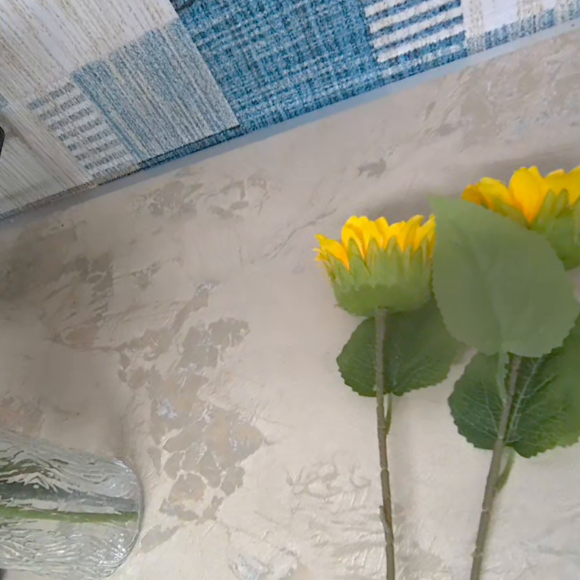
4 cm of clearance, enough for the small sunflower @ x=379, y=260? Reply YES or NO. NO
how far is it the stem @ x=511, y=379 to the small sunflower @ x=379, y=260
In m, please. The distance is about 0.093 m.
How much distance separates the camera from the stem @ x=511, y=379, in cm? It's roughly 26.6 cm from the lens.
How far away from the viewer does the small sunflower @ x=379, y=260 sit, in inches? Roughly 11.3 in.
